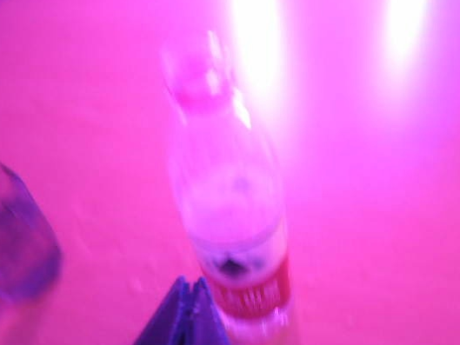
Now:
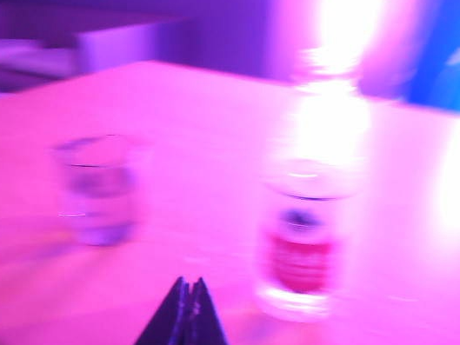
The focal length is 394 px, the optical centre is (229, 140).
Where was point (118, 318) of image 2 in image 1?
out of view
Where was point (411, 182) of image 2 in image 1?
[352, 91]
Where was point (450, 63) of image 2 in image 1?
out of view
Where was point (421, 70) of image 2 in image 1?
out of view
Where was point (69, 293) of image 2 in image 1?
out of view
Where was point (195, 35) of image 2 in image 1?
out of view
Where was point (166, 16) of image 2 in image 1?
out of view
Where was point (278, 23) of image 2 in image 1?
out of view
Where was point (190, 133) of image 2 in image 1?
[96, 89]
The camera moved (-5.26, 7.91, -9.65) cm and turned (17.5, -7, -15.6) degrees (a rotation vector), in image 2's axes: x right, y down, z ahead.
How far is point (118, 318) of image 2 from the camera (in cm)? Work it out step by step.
Same point in image 1: out of view, so can't triangulate
Estimated depth ≈ 33.9 cm
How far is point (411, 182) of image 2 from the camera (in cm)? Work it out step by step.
Same point in image 1: (352, 91)
Lens distortion: small
Without the rotation = (352, 91) rotated by (-17.5, 7, 15.6) degrees = (403, 256)
Parallax in y = 256 − 182 = 74 px
Pixels from centre = 256 − 140 = 116 px
Depth = (focal length × move down − pixels from centre × move ahead) / parallax = (394 × 7.91 − 116 × (-9.65)) / 74 = (3116.54 − (-1119.4)) / 74 = 4235.94 / 74 = 57.2 cm
